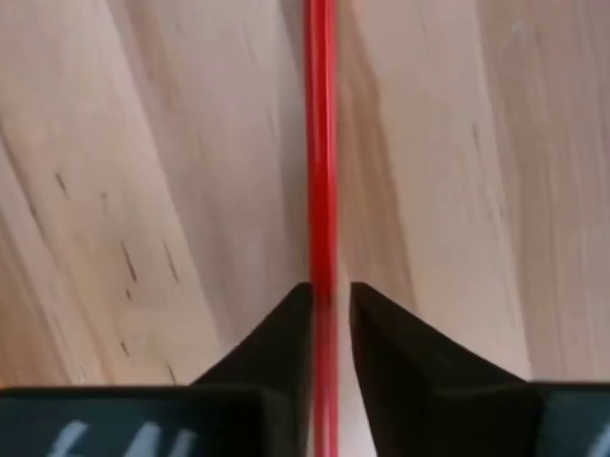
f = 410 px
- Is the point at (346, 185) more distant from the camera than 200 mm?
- no
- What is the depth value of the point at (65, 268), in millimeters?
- 128 mm
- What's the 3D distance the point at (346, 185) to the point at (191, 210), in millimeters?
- 45 mm
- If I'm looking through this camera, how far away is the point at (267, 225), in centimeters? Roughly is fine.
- 12 cm
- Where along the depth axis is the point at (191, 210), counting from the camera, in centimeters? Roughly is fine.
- 12 cm
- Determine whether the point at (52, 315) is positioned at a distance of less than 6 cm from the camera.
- no
